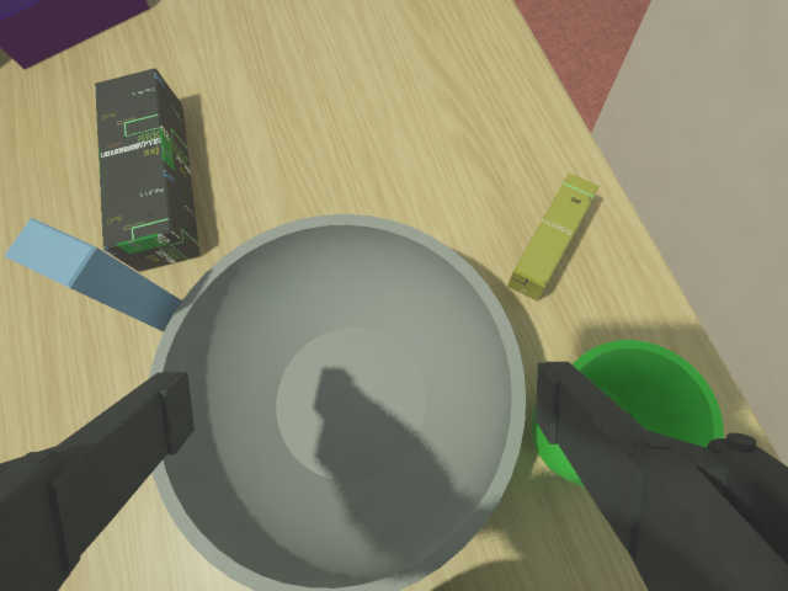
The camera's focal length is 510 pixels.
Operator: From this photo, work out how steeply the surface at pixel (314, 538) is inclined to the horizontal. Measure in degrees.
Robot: 47°
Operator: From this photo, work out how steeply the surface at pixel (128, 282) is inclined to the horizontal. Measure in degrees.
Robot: 90°
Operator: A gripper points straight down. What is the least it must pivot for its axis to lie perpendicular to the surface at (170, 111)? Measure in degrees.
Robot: 90°
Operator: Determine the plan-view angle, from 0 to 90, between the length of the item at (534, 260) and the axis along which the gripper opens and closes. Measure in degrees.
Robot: 58°
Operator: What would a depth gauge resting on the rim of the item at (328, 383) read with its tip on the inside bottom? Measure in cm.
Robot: 4.2 cm
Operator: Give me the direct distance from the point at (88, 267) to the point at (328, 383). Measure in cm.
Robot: 10.4 cm
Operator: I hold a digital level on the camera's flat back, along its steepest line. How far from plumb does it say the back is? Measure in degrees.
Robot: 71°
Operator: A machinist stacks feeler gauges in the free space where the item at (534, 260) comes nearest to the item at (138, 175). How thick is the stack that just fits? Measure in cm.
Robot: 14.6 cm
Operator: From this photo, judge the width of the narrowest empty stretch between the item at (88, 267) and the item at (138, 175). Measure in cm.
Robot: 2.0 cm
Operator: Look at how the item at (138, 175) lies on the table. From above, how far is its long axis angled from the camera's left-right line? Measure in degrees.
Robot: 77°
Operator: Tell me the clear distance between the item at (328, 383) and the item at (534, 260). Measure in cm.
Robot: 2.4 cm
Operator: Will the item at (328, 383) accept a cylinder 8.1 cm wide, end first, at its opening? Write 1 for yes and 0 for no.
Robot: 1
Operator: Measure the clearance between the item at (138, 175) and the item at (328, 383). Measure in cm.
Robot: 3.8 cm
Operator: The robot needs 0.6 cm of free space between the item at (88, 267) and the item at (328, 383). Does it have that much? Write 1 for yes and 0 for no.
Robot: 0
